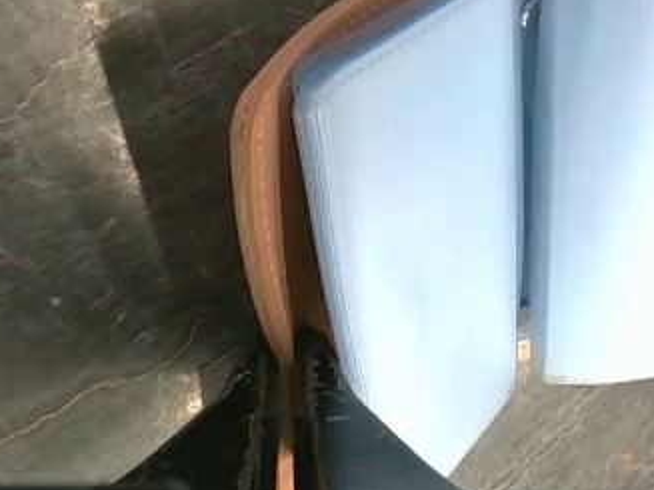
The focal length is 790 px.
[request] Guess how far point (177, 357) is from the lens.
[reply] around 6in
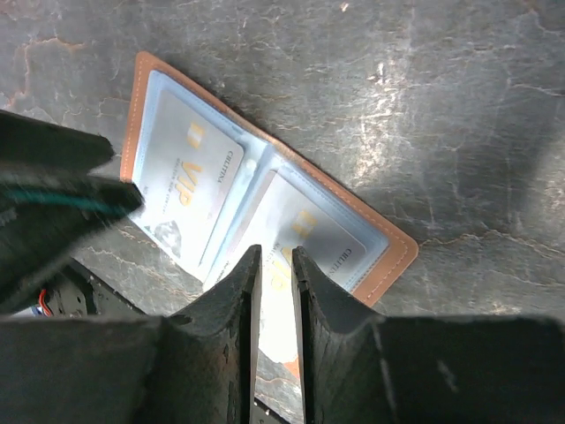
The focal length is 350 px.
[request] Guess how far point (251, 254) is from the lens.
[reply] around 5in
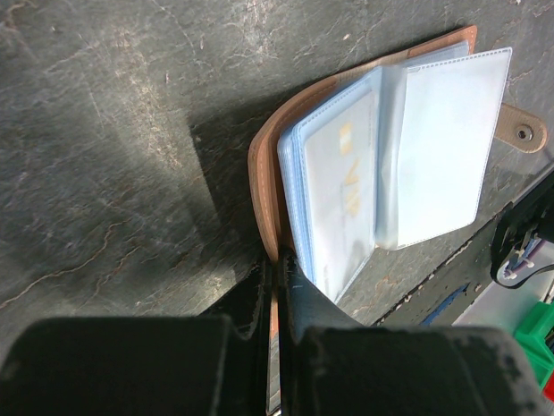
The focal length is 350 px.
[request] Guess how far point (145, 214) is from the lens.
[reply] around 4in
